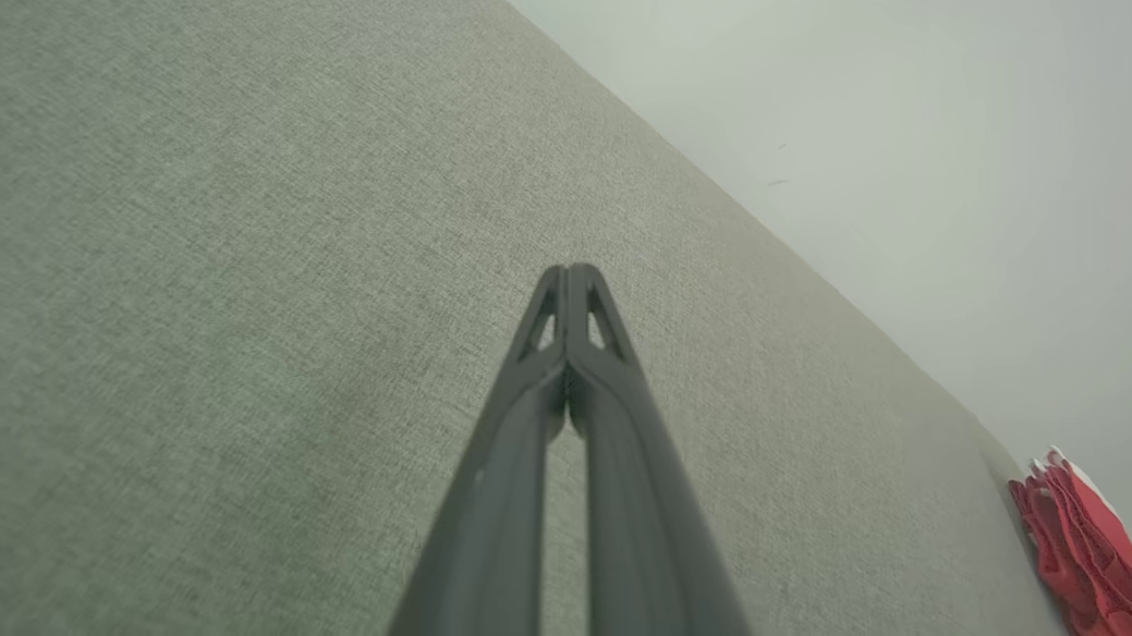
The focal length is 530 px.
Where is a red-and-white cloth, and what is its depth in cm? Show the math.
Position in the image: (1090, 563)
Edges: (1045, 581), (1127, 536)
Span in the image = √((1127 − 1045)² + (581 − 536)²) = 94 px
Actual span ≈ 7.4 cm
Distance from the camera = focal length × actual span ÷ span in the image = 530 × 7.4 ÷ 94 = 41.7 cm
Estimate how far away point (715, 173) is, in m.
0.662
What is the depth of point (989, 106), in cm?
56.3
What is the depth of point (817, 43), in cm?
55.9
